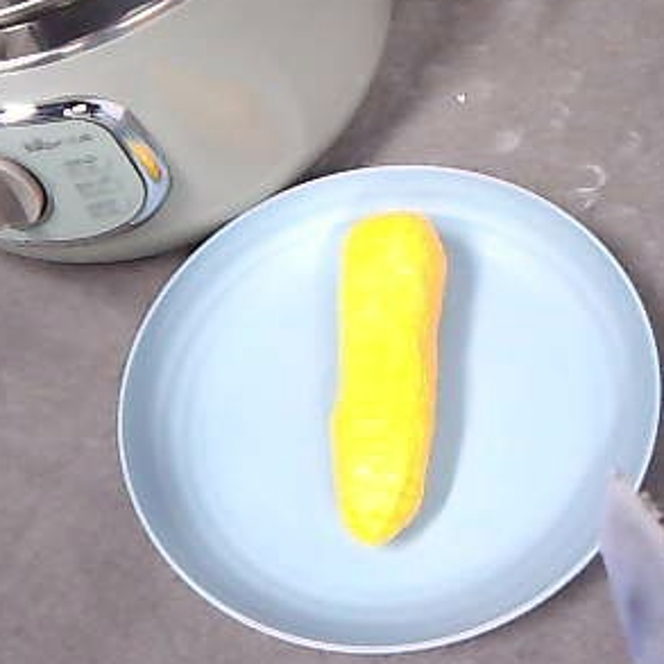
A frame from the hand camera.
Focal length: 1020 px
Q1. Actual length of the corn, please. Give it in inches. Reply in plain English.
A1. At full length, the corn measures close to 5.0 in.

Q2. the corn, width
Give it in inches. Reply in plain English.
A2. To grasp the corn, the gripper must open about 1.4 in.

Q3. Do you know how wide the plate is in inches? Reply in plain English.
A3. For the plate, the width is 7.9 in.

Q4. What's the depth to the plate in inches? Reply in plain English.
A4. The camera is separated from the plate by 15.4 in.

